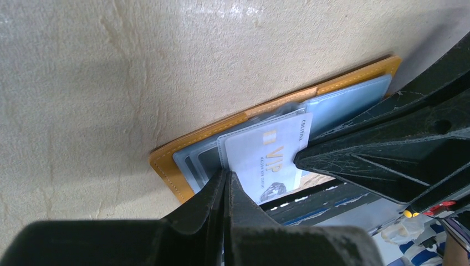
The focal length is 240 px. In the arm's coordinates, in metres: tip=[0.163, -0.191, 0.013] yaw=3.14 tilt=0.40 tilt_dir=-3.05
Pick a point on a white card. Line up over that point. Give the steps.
White card: pixel (266, 161)
Going straight down, the gripper lands at: (219, 161)
Error right in the picture ~ 0.029 m
Error up in the picture ~ -0.002 m
Picture right, in the arm's axes = (cos(yaw), sin(yaw)) = (cos(3.14), sin(3.14)) = (-1.000, 0.002)
Picture up, in the arm's axes = (-sin(yaw), cos(yaw)) = (-0.002, -1.000)
Move = error right * picture right + error up * picture up = 0.029 * (-1.000, 0.002) + (-0.002) * (-0.002, -1.000) = (-0.029, 0.002) m
New position = tip + move = (0.163, -0.191) + (-0.029, 0.002) = (0.134, -0.189) m
Length of the move = sqrt((-0.029)**2 + 0.002**2) = 0.029 m
Lined up to begin with (within 0.02 m)? 0.029 >= 0.02, so no
